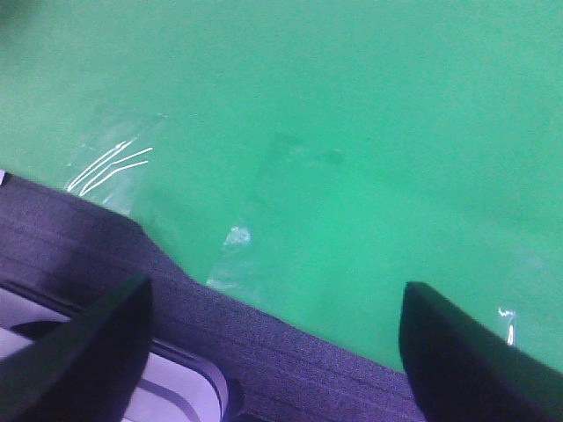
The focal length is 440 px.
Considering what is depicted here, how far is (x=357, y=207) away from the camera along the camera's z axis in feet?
1.047

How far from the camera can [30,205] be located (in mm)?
1074

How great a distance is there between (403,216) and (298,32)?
0.167 m

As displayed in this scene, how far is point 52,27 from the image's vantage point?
0.353 metres

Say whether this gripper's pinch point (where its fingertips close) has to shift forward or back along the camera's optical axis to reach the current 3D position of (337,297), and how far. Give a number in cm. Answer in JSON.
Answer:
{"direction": "forward", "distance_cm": 18.5}

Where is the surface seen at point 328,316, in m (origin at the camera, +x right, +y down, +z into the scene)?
(0.032, 0.083, 0.304)

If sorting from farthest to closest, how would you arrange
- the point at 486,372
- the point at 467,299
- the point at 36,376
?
the point at 467,299, the point at 486,372, the point at 36,376

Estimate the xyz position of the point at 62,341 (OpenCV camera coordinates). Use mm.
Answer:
(-38, 26, 77)

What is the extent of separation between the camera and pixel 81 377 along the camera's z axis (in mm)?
69

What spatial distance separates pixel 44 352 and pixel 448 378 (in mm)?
82

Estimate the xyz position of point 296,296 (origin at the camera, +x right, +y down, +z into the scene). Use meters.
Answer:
(0.010, 0.071, 0.307)

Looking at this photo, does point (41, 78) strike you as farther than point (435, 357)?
Yes

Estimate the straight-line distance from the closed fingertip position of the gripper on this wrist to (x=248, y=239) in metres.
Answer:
0.197

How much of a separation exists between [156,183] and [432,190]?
0.667 feet

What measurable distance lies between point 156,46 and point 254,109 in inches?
3.71

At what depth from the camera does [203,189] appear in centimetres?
32.4

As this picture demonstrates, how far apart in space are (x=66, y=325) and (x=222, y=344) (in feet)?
3.080

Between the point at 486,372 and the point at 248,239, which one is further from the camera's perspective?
the point at 248,239

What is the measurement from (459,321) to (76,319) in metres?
0.081

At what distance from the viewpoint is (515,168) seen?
326 mm

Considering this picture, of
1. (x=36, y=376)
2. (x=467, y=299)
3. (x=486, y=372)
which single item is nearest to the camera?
(x=36, y=376)

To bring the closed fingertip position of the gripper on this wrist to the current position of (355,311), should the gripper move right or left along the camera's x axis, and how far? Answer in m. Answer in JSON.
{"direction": "right", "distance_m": 0.050}

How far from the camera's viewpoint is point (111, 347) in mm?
84

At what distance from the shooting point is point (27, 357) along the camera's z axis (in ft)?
0.235

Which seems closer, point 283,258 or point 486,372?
point 486,372

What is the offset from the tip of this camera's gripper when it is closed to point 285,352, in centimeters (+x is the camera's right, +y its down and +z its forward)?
(0.6, 30.9, 83.6)

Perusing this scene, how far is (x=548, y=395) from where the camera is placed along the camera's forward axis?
73mm
